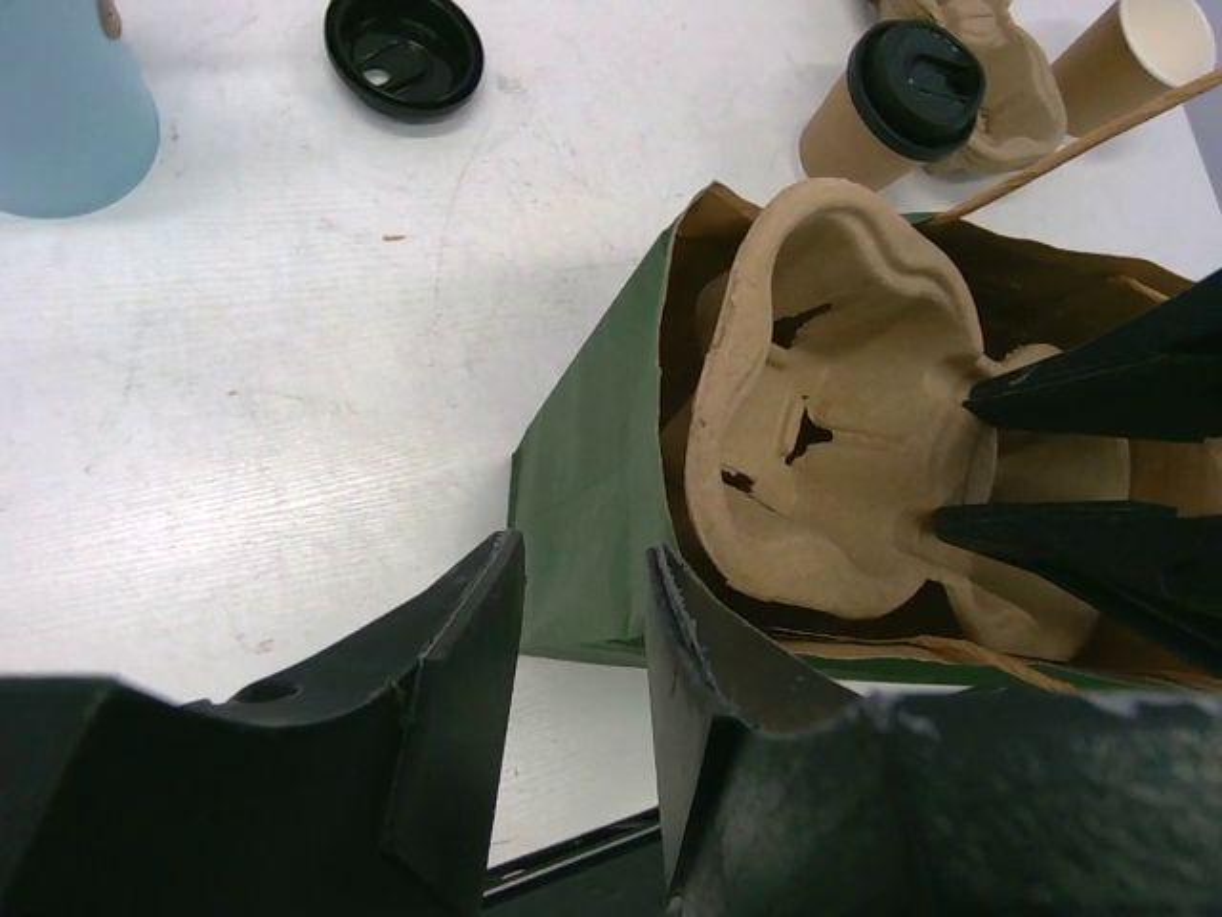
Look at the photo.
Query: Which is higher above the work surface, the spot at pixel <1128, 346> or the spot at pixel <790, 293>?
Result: the spot at pixel <1128, 346>
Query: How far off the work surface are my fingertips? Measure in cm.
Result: ~27.1 centimeters
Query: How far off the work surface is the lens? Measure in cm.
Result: ~41.5 centimeters
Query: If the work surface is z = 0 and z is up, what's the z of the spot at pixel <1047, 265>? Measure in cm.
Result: ~25.4 centimeters
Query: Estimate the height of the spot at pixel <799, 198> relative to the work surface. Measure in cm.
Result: ~27.4 centimeters
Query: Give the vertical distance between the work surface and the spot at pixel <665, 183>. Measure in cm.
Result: ~0.0 centimeters
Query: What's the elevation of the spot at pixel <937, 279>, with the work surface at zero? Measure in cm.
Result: ~25.8 centimeters
